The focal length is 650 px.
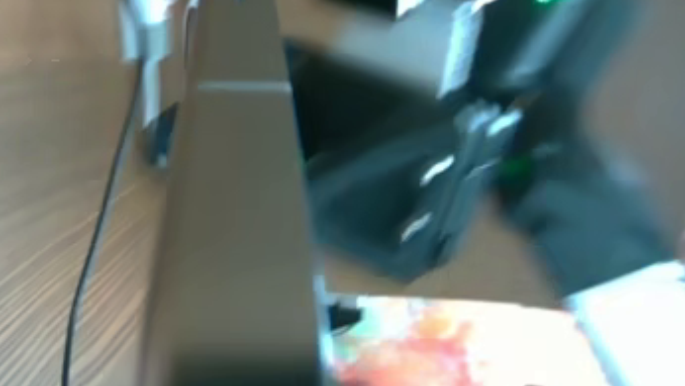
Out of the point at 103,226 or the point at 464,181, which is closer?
the point at 464,181

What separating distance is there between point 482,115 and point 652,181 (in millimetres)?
809

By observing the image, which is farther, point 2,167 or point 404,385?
point 404,385

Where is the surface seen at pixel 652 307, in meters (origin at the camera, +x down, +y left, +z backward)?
(0.055, -0.146, -0.341)

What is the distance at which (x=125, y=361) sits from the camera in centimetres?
55.6

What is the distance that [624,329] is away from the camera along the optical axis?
0.35 m

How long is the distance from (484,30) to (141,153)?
364 millimetres

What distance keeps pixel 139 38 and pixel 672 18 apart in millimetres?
703

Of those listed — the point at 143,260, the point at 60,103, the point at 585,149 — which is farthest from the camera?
the point at 143,260

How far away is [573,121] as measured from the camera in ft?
1.01

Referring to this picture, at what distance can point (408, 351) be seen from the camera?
2.65 metres

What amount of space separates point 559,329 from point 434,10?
2610 millimetres

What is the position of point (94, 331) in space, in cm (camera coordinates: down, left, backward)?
(10.8, 19.3, -47.9)

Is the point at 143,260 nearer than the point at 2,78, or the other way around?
the point at 2,78

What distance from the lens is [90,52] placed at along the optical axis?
1.416 ft

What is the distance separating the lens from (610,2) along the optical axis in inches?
11.32

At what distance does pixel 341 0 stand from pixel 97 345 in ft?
1.21

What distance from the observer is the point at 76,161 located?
16.66 inches

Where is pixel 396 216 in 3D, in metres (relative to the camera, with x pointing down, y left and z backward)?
(0.008, -0.017, -0.217)

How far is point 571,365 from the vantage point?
2676 mm

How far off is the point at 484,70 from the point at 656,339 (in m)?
0.17

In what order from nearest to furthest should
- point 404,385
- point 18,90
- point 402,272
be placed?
point 402,272 < point 18,90 < point 404,385

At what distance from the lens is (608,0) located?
0.29 m
